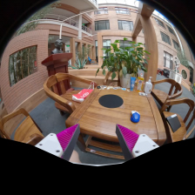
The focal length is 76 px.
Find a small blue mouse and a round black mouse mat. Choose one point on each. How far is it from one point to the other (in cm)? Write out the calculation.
Small blue mouse: at (135, 116), depth: about 42.6 cm
Round black mouse mat: at (111, 101), depth: about 64.8 cm
Difference in the image plane: about 14.7 cm
Depth difference = 64.8 - 42.6 = 22.2 cm
Straight-line distance = sqrt(difference in the image plane^2 + depth difference^2) = sqrt(14.7^2 + 22.2^2) = 26.6 cm
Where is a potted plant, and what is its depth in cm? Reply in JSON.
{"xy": [123, 61], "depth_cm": 106.6}
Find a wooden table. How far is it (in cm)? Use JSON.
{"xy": [104, 120], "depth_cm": 46.3}
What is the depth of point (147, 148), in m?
0.059
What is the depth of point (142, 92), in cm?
75.7
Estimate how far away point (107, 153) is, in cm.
62.2
